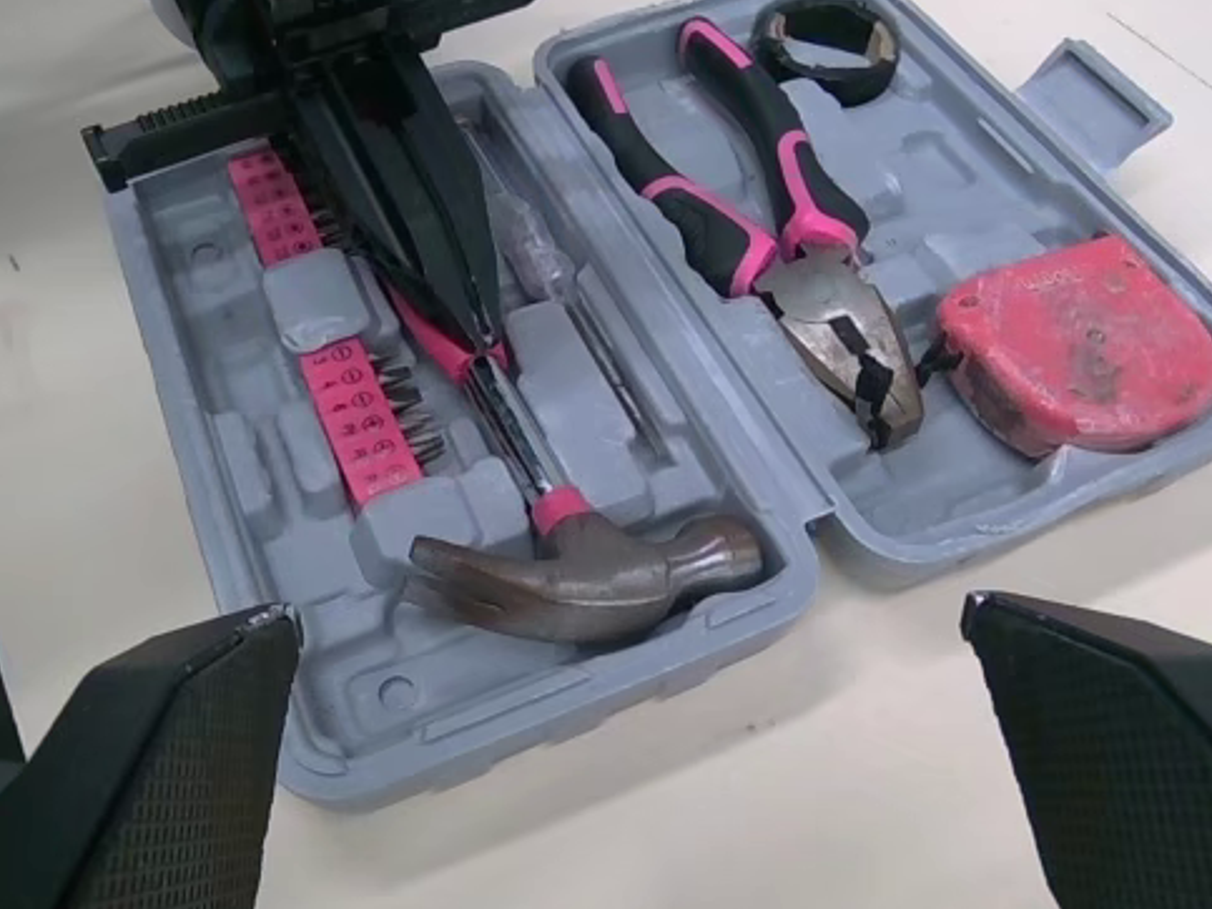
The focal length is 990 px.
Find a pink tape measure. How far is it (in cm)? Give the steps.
Pixel: (1075, 347)
Edges: (957, 394), (1199, 317)
Size in pixels = √((1199 - 957)² + (394 - 317)²) = 254 px
Actual size ≈ 6.0 cm
Depth = focal length × actual size / size in pixels = 990 × 6.0 / 254 = 23.4 cm
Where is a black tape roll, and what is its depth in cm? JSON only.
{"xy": [831, 36], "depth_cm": 31.0}
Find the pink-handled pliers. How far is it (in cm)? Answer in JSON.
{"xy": [791, 164], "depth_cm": 26.1}
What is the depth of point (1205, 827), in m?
0.07
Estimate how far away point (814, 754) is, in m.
0.20
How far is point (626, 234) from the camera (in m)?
0.25
